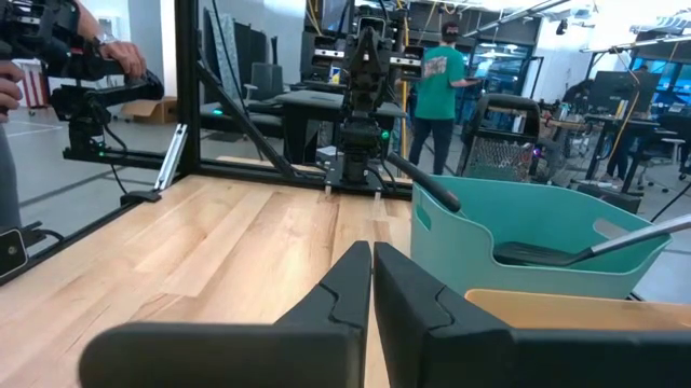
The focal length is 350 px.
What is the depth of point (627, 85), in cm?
409.0
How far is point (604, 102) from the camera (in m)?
4.295
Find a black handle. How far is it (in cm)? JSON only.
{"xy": [421, 181], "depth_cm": 47.1}
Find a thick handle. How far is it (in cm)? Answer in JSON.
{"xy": [677, 224], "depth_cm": 37.6}
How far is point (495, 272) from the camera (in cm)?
36.4
